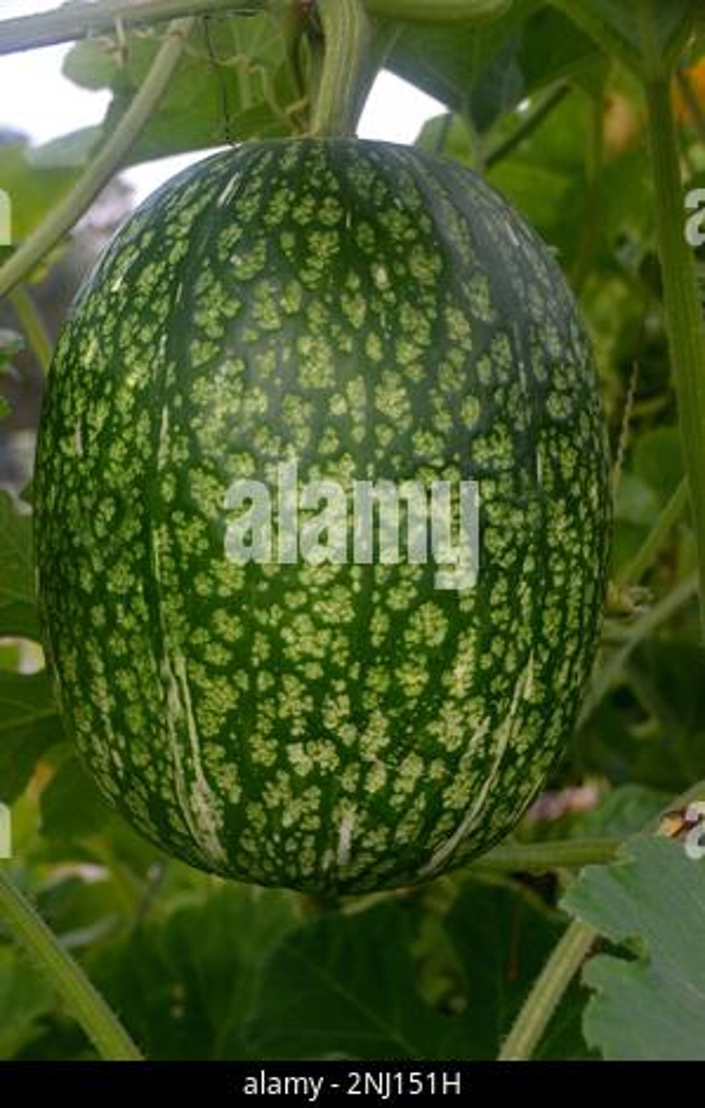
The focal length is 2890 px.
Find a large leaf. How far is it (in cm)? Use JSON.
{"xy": [390, 984], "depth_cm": 130.2}
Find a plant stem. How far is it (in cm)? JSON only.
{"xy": [548, 991], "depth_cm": 97.1}
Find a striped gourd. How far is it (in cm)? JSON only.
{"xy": [340, 394], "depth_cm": 90.5}
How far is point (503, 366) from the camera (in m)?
0.925
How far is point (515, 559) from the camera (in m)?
0.921
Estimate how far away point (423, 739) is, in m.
0.917
